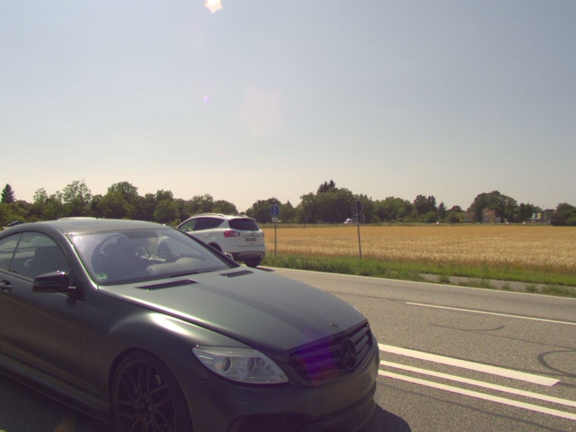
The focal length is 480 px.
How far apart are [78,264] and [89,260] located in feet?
1.20

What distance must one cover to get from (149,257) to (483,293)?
27.5 feet

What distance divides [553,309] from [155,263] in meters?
7.21

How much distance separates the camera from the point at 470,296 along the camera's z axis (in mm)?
10542

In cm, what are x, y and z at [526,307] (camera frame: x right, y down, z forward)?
(414, 157, 911)

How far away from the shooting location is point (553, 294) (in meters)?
12.1

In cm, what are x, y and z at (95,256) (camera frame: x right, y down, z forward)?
(-210, 43, 506)

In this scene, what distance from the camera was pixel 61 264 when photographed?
17.3 ft

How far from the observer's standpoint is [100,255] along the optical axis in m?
5.07

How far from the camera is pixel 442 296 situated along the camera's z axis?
33.5ft

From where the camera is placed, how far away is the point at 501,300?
32.8 ft

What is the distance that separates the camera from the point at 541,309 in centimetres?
886

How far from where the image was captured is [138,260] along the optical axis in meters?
5.16

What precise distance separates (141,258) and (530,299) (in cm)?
818

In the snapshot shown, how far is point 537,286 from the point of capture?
569 inches

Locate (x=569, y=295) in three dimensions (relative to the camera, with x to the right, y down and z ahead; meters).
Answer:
(6.24, 1.73, 11.72)

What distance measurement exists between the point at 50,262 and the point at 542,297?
31.8ft
